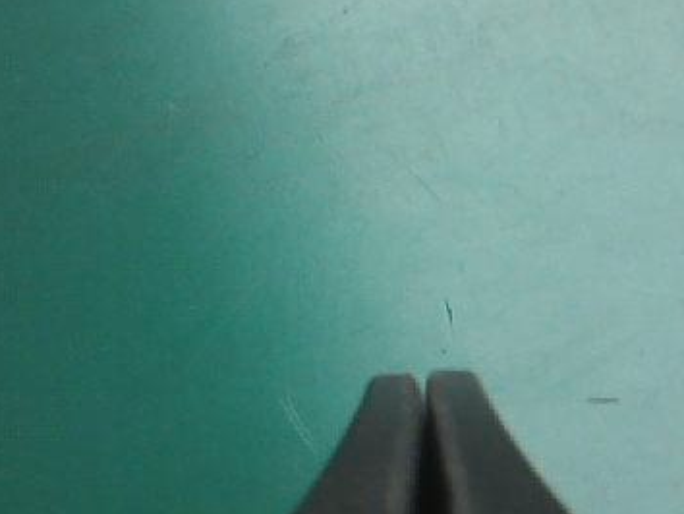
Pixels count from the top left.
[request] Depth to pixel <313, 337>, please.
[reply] About 30.1 centimeters
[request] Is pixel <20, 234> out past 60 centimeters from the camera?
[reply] No
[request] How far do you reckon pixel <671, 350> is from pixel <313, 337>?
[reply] About 10.9 centimeters
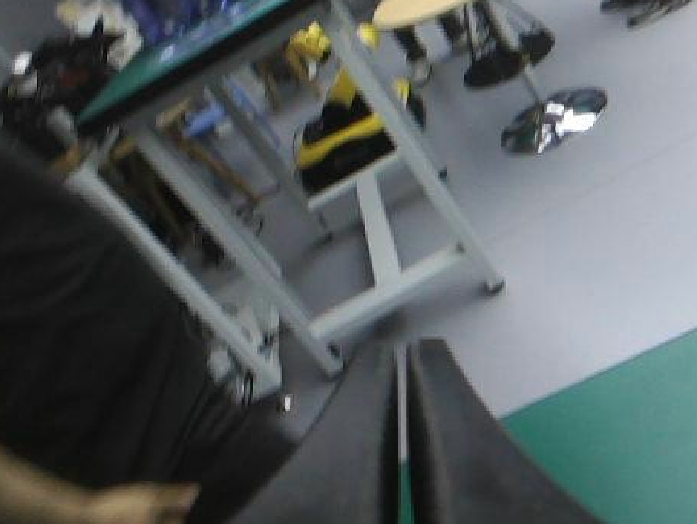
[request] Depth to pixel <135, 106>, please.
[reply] About 177.6 centimeters
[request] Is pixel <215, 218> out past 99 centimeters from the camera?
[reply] Yes
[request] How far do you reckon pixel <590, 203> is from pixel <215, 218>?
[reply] About 107.0 centimeters
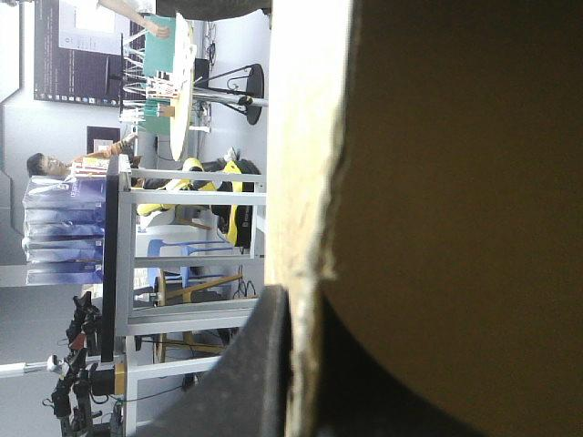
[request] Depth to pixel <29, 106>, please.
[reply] About 481.2 centimeters
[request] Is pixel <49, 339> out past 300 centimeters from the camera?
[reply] Yes
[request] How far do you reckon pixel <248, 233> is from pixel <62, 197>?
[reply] About 136.9 centimeters
